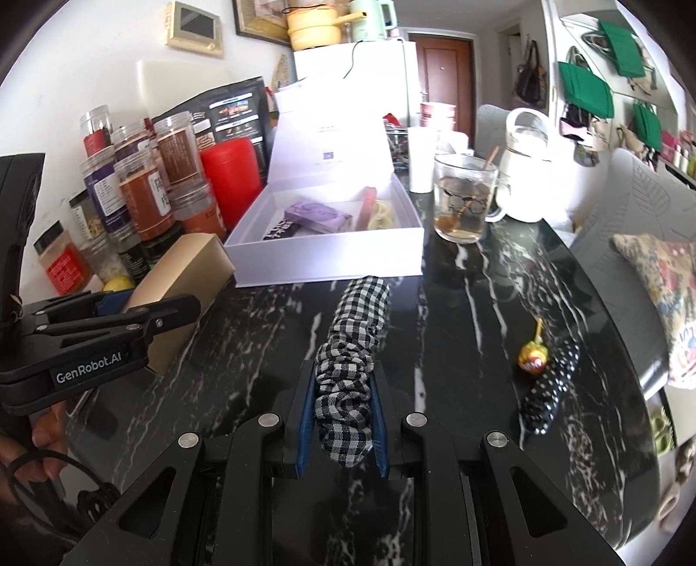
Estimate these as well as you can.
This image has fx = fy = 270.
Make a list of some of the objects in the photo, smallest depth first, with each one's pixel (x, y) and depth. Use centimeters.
black polka dot scrunchie: [539, 408], 14.1 cm
lollipop: [533, 358], 17.1 cm
spice jar: [144, 193], 24.9 cm
spice jar: [175, 137], 27.1 cm
spice jar: [154, 249], 28.0 cm
glass mug: [464, 192], 28.0 cm
spice jar: [125, 241], 28.2 cm
white kettle: [525, 163], 30.8 cm
spice jar: [193, 202], 32.2 cm
purple box: [319, 217], 36.7 cm
white cup: [422, 141], 41.4 cm
white gift box: [328, 147], 44.3 cm

